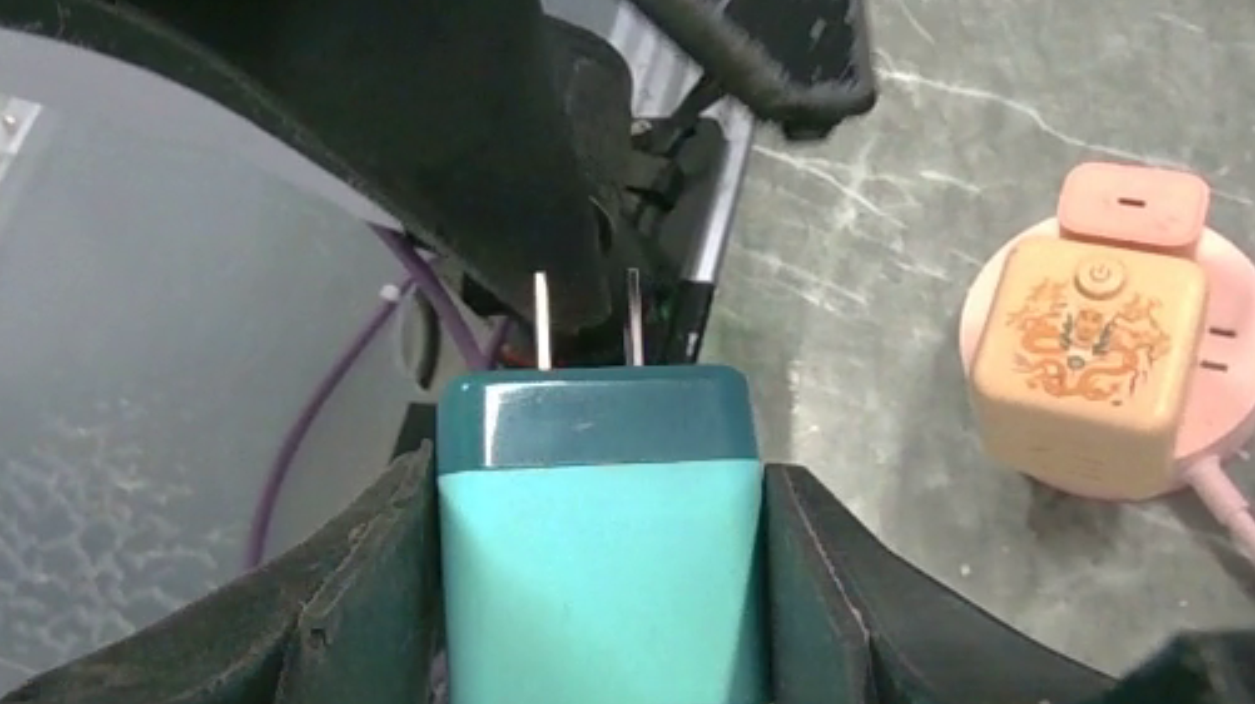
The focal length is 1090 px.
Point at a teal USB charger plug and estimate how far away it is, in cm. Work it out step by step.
Position in the image: (597, 457)
Edge pixels: (439, 513), (757, 500)
Size in pixels = sqrt((757 - 439)**2 + (513 - 500)**2) = 318 px
Physical size ~ 3.8 cm
Distance = focal length * physical size / size in pixels = 1090 * 3.8 / 318 = 13.0 cm
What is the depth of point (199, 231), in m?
0.60
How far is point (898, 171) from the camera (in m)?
0.46
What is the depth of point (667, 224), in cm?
48.8
